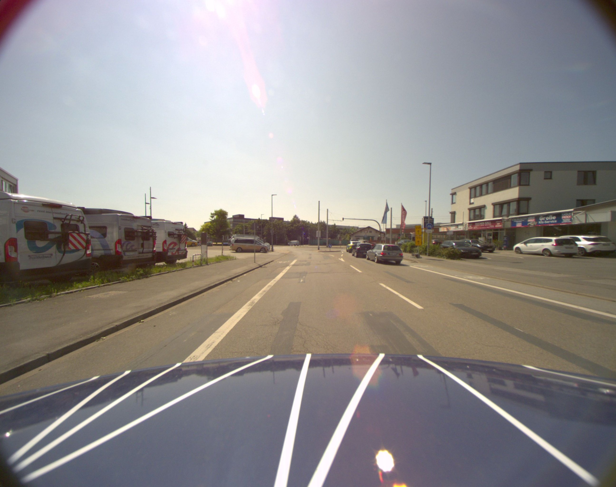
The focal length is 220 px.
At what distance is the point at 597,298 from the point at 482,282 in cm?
311

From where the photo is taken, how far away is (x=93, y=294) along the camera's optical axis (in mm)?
6388

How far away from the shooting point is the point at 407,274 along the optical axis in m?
11.1

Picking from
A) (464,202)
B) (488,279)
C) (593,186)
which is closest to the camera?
(488,279)

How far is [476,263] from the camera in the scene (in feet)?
52.6

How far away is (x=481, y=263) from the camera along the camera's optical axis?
1598 cm

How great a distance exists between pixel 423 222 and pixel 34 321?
2801 cm

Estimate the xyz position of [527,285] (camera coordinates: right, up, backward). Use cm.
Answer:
(878, -161, -870)

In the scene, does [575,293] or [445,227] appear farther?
[445,227]

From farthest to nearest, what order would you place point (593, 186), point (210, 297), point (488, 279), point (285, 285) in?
point (593, 186) > point (488, 279) > point (285, 285) > point (210, 297)

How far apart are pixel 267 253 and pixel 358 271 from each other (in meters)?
18.5

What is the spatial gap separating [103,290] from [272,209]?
95.2 ft

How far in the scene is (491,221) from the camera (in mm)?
27849

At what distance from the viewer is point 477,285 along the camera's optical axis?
8461mm

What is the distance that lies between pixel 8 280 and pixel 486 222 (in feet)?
127

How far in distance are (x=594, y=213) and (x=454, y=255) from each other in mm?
14014

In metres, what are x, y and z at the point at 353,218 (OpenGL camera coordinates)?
(9.61, 5.96, -47.39)

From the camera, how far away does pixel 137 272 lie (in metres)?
8.34

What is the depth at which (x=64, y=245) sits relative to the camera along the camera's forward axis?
6.23m

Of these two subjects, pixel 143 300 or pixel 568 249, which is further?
pixel 568 249

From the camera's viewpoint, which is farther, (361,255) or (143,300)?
(361,255)

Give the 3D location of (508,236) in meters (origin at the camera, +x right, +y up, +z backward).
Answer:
(24.26, 1.19, -26.39)

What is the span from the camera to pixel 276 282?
370 inches
